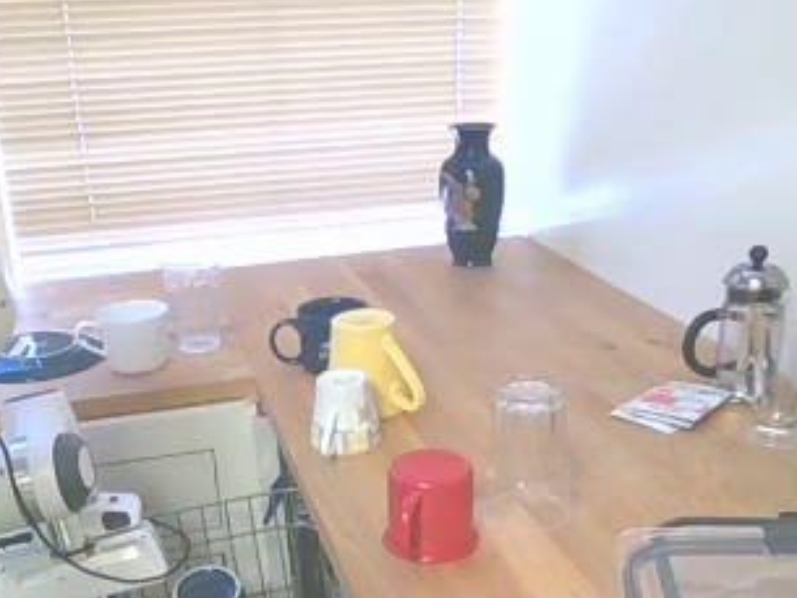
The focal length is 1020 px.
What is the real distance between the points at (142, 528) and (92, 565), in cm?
7.4
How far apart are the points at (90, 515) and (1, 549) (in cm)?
12.1
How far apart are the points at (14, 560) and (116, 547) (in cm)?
11.6
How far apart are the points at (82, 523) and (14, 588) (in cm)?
12.0
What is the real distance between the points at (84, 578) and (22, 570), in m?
0.072
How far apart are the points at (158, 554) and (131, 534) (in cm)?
4.1
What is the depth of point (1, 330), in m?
0.914
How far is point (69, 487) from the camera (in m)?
1.056
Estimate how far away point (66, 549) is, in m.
1.180
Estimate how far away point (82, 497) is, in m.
1.078
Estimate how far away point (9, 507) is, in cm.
104.6
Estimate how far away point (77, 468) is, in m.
1.065
